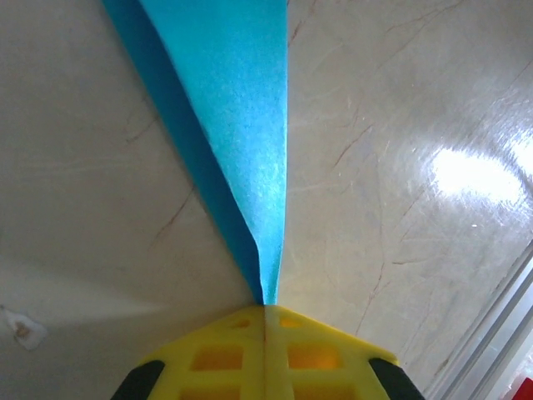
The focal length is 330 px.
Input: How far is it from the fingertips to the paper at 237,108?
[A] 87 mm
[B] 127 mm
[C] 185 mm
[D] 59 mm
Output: [D] 59 mm
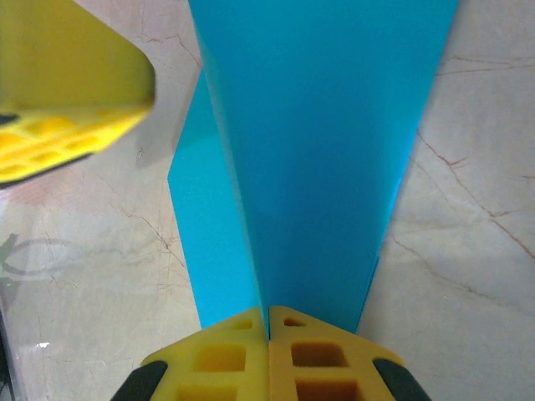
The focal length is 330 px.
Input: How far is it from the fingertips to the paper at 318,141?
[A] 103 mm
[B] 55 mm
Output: [B] 55 mm
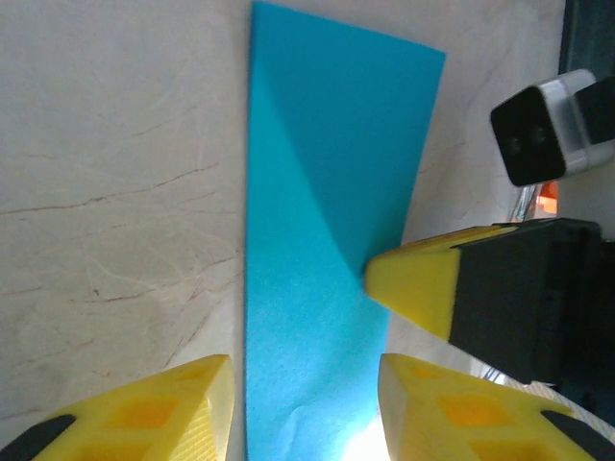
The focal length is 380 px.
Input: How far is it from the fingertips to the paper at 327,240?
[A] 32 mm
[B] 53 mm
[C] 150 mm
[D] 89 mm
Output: [B] 53 mm
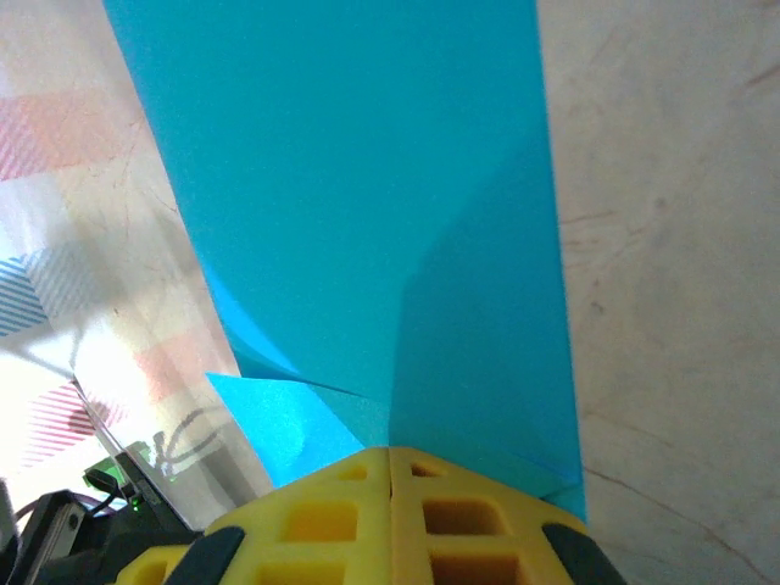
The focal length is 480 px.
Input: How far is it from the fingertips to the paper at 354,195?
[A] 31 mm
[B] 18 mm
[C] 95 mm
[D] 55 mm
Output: [D] 55 mm
